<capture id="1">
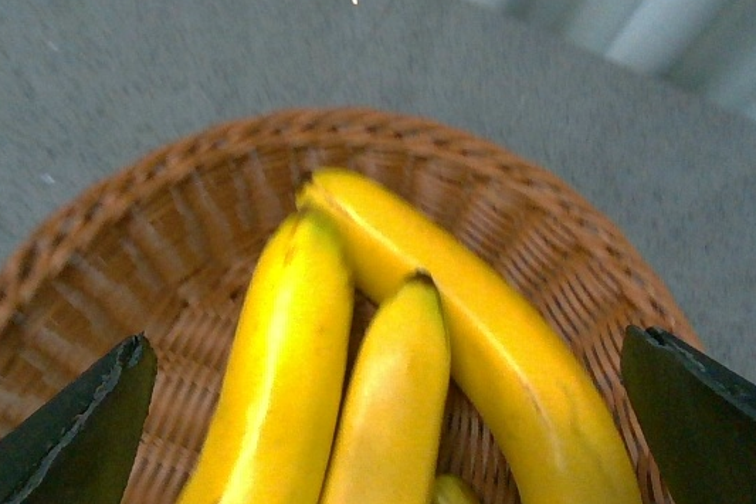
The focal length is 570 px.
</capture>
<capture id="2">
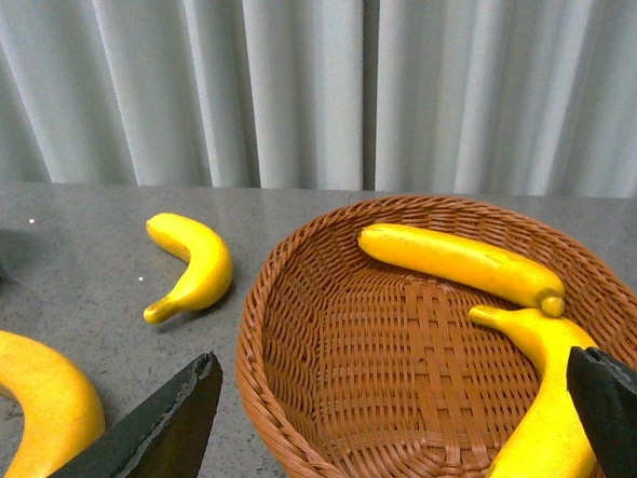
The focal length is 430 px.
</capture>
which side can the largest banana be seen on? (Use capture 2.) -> Right
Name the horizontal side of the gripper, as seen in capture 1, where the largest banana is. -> Left
